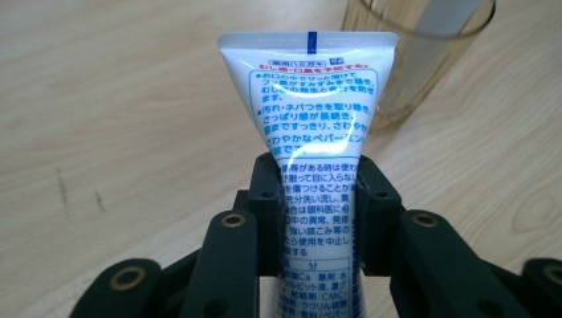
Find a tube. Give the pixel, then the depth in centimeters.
(312, 119), 9.1 cm
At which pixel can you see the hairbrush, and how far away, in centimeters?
I don't see any hairbrush in this image.
